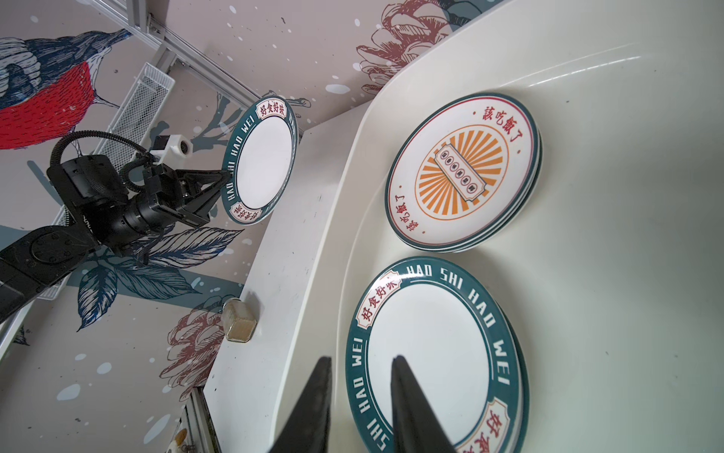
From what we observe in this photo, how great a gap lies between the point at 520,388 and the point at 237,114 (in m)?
0.808

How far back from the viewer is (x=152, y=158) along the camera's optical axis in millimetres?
408

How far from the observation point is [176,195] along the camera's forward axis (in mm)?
384

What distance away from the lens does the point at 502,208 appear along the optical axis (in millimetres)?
233

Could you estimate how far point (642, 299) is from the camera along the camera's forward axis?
0.170 m

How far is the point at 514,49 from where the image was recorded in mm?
257

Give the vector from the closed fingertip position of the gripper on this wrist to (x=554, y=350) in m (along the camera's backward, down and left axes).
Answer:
(-0.098, 0.039, -0.147)

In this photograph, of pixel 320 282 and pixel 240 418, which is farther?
pixel 240 418

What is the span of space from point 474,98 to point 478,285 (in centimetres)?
20.5

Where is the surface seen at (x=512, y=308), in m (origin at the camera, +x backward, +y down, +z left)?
(-0.222, 0.069, -0.133)

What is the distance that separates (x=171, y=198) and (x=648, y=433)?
20.74 inches

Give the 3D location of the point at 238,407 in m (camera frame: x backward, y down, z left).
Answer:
(-0.491, 0.332, 0.235)

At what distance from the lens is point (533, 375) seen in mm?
197

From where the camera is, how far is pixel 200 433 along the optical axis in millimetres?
554

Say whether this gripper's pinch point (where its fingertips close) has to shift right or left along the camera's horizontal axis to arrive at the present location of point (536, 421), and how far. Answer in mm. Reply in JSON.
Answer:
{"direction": "right", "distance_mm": 129}

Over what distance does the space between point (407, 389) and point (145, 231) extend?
0.471 m

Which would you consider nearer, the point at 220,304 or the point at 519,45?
the point at 519,45

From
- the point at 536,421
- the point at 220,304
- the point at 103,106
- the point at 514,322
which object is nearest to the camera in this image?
the point at 536,421

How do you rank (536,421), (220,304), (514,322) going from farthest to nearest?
1. (220,304)
2. (514,322)
3. (536,421)

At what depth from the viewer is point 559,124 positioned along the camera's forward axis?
24.5 centimetres

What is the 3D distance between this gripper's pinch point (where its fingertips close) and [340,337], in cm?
23.4

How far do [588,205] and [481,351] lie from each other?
14.2 centimetres

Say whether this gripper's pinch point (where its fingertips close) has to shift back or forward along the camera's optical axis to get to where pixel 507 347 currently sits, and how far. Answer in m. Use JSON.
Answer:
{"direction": "forward", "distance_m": 0.097}

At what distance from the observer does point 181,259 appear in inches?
25.72

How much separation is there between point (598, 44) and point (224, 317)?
2.292 feet

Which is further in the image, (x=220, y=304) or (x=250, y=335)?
(x=220, y=304)

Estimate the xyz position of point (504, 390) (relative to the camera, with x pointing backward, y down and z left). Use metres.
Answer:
(-0.187, 0.115, -0.106)
